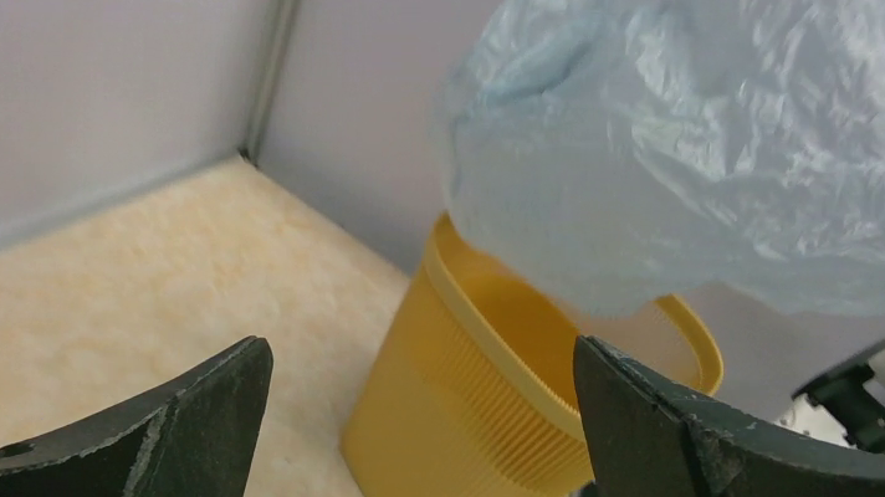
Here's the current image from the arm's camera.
From the camera's own point of view, is the trash bag located at (687, 122) toward its left or right? right
If a hook dragged the trash bag located at (687, 122) horizontally until it reached the nearer side edge of the picture, would it move left or right? right
